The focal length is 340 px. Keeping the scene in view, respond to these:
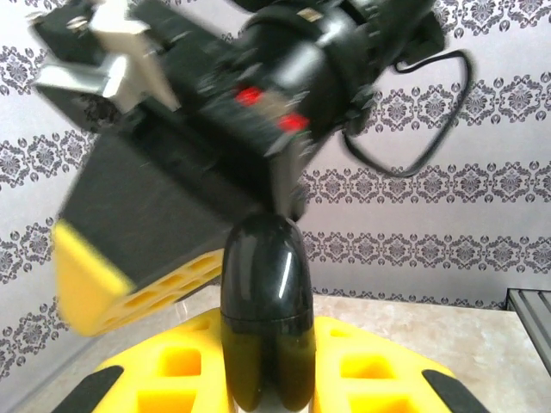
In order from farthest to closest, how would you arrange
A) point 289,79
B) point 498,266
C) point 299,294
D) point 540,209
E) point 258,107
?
point 498,266, point 540,209, point 289,79, point 258,107, point 299,294

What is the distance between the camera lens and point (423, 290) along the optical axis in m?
0.671

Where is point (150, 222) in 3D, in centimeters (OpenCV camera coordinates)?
(-3.6, 0.4, 10.2)

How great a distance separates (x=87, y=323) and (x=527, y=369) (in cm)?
55.7

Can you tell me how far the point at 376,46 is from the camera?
13.2cm

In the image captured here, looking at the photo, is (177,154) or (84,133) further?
(84,133)

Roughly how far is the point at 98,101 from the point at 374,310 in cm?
58.1

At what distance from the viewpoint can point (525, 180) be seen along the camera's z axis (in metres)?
0.546

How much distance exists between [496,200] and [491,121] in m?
0.135

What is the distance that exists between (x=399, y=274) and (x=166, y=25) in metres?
0.674

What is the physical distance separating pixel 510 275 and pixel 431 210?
18.5 centimetres

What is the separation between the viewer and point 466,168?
1.870ft

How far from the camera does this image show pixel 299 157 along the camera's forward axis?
0.103 meters

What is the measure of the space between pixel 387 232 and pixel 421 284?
12.6 cm

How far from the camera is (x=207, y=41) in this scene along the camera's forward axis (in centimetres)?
9.5

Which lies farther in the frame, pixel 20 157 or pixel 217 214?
pixel 20 157

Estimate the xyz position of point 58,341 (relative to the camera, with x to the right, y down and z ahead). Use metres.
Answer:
(-0.370, 0.231, 0.585)

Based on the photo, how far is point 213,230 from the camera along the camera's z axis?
9.9 cm

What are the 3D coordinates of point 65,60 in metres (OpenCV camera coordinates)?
(-0.085, -0.062, 0.140)

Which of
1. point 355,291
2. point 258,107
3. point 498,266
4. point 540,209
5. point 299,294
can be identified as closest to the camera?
point 299,294

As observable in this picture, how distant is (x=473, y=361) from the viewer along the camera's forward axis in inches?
18.57

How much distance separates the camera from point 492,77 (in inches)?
20.26
